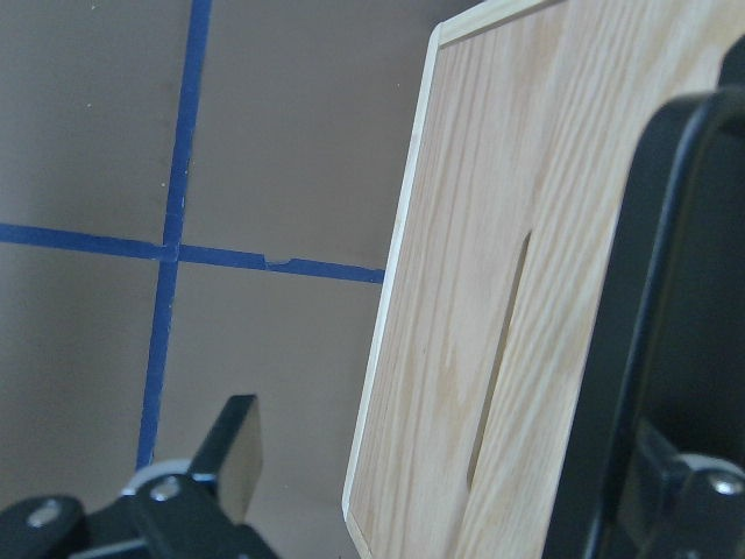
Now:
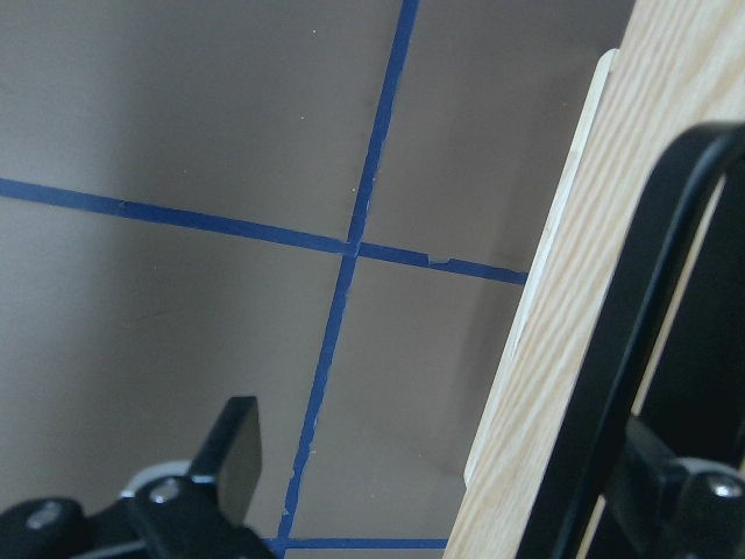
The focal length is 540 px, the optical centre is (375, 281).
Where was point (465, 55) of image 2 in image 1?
[277, 32]
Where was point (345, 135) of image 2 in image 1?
[145, 124]
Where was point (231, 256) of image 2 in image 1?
[18, 270]
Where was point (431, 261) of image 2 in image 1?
[268, 262]
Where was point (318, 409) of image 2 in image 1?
[152, 443]
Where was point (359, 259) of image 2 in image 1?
[180, 264]
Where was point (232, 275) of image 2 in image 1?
[23, 292]
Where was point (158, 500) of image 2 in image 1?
on the gripper
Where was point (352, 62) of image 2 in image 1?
[143, 41]
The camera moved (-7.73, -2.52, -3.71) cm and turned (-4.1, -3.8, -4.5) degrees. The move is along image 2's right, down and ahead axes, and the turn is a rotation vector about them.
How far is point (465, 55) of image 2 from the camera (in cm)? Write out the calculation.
In image 1: (277, 32)
Lens distortion: small
With the camera's turn undone = (277, 32) rotated by (4.1, 3.8, 4.5) degrees = (333, -20)
Disparity in x = 333 - 465 = -132 px
Pixels from centre = 333 - 375 = -42 px
Depth = (focal length * move right - pixels from centre * move ahead) / disparity = (540 * (-7.73) - (-42) * (-3.71)) / (-132) = (-4174.2 - 155.82) / (-132) = -4330.02 / (-132) = 32.8 cm
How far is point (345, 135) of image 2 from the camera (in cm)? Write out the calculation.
In image 1: (145, 124)
Lens distortion: small
With the camera's turn undone = (145, 124) rotated by (4.1, 3.8, 4.5) degrees = (196, 69)
Disparity in x = 196 - 345 = -149 px
Pixels from centre = 196 - 375 = -179 px
Depth = (focal length * move right - pixels from centre * move ahead) / disparity = (540 * (-7.73) - (-179) * (-3.71)) / (-149) = (-4174.2 - 664.09) / (-149) = -4838.29 / (-149) = 32.5 cm
